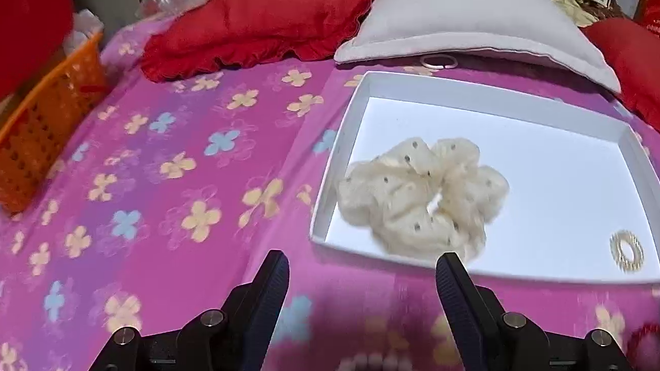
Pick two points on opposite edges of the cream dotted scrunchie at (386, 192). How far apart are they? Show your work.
Actual span: about 12.7 cm
Opposite edges: (337, 196), (504, 200)
Span in pixels = sqrt((504 - 337)^2 + (200 - 196)^2) = 167 px
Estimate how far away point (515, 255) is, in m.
0.218
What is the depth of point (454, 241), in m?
0.210
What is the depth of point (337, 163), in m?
0.251
